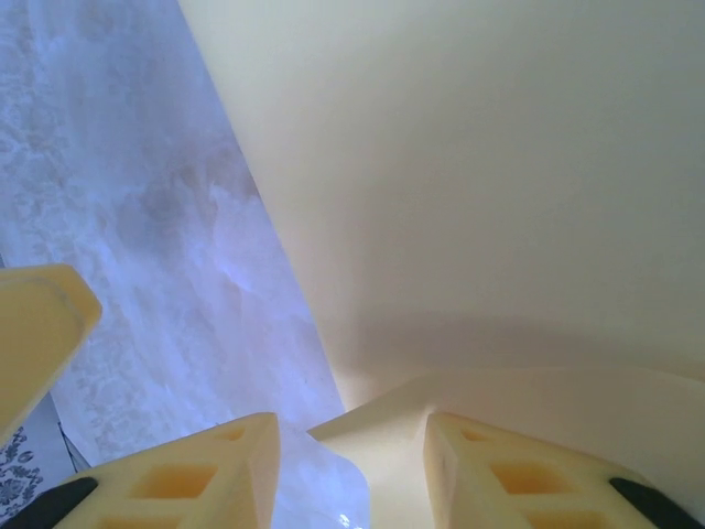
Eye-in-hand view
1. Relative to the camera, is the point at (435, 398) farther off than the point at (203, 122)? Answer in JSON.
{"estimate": false}
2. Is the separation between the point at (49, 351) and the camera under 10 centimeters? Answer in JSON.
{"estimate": true}
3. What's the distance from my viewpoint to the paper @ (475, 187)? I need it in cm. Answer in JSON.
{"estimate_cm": 7.1}
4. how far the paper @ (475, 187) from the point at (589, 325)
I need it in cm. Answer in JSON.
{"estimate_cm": 2.8}
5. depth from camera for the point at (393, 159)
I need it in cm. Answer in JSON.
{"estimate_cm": 8.0}
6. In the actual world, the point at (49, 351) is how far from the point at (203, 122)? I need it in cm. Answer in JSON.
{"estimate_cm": 7.1}
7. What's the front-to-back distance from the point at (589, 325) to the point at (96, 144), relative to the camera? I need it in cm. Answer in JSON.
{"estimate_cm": 11.3}
